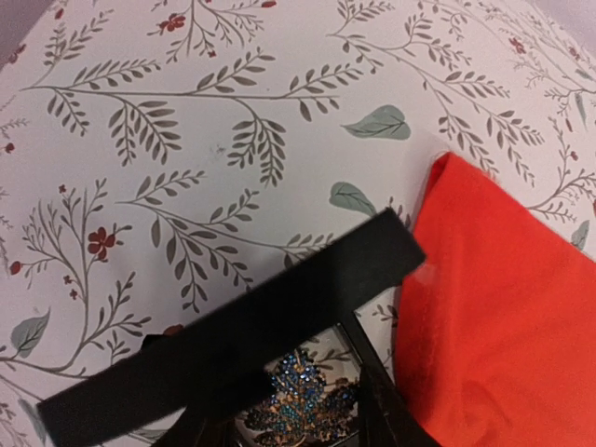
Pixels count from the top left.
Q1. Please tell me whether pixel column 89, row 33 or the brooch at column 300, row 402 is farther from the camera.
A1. pixel column 89, row 33

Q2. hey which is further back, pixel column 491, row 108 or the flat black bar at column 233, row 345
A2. pixel column 491, row 108

